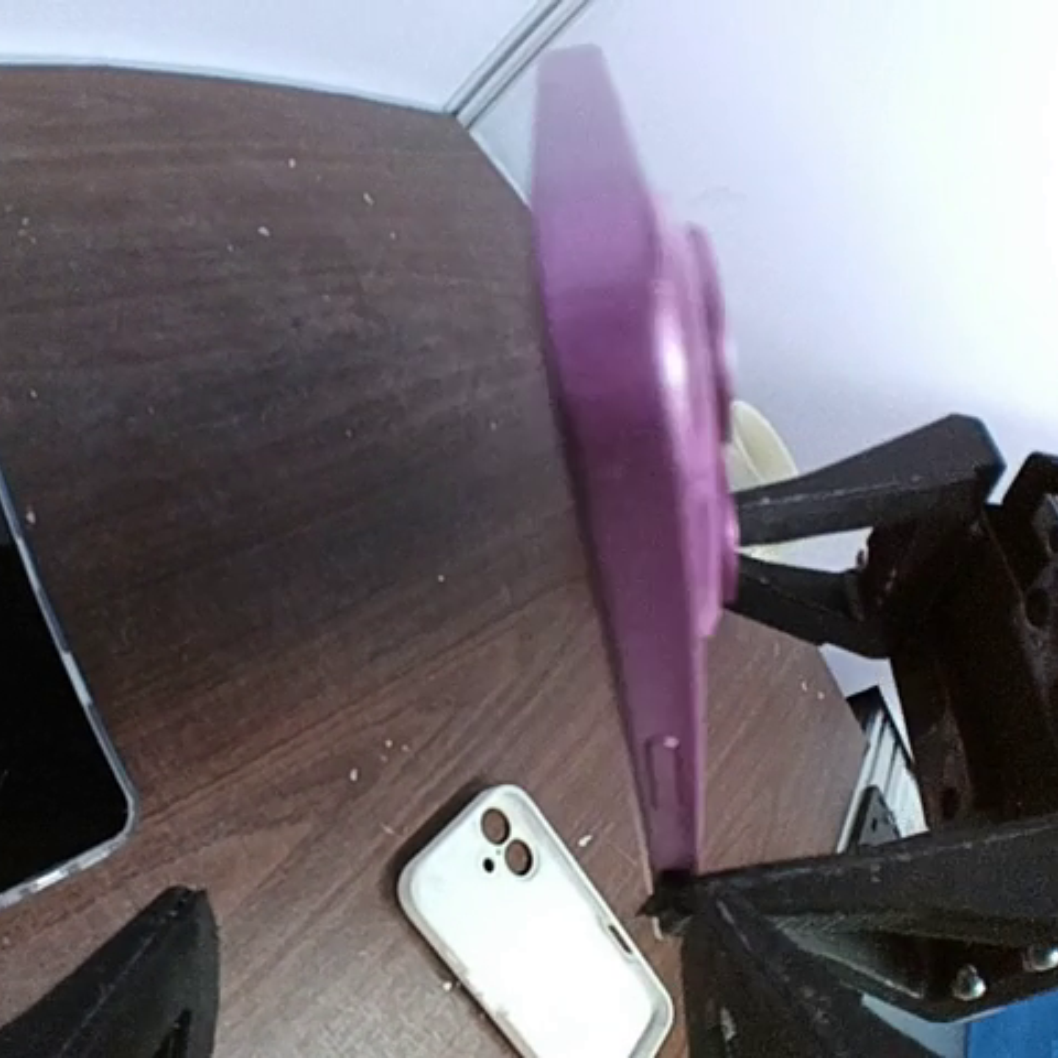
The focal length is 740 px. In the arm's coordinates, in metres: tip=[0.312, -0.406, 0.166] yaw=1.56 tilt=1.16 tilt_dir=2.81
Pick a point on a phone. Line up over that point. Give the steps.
Phone: at (497, 891)
Going straight down, the gripper lands at: (153, 959)
Error right in the image ≈ 0.135 m
Error up in the image ≈ 0.042 m
Image right, in the arm's axes = (cos(yaw), sin(yaw)) = (cos(1.56), sin(1.56)) = (0.011, 1.000)
Image up, in the arm's axes = (-sin(yaw), cos(yaw)) = (-1.000, 0.011)
Move = error right × image right + error up × image up = 0.135 × (0.011, 1.000) + 0.042 × (-1.000, 0.011) = (-0.041, 0.135) m
New position = tip + move = (0.312, -0.406) + (-0.041, 0.135) = (0.271, -0.271) m
Length of the move = √((-0.041)² + 0.135²) = 0.141 m
Lined up already (within 0.02 m)? 0.141 ≥ 0.02, so no
